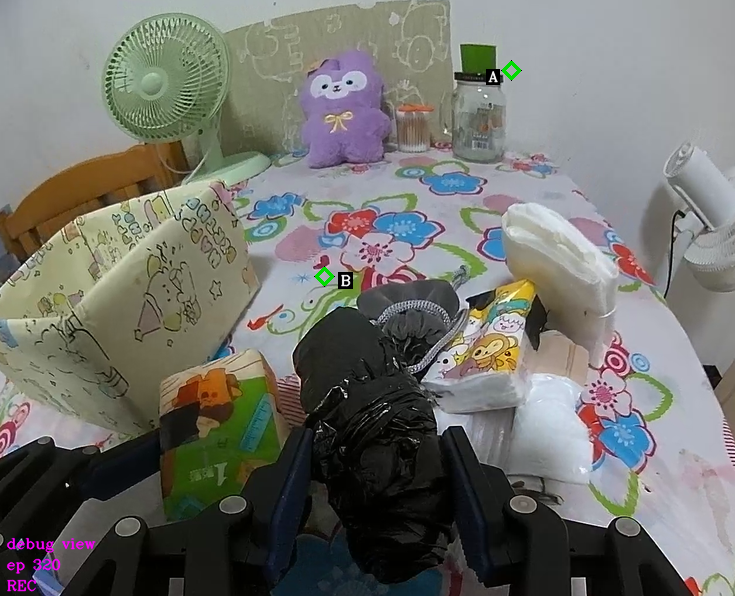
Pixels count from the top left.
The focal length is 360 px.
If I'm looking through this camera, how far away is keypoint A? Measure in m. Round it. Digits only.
0.52

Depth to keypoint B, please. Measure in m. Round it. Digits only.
0.29

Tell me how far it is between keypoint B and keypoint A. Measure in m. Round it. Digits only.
0.54

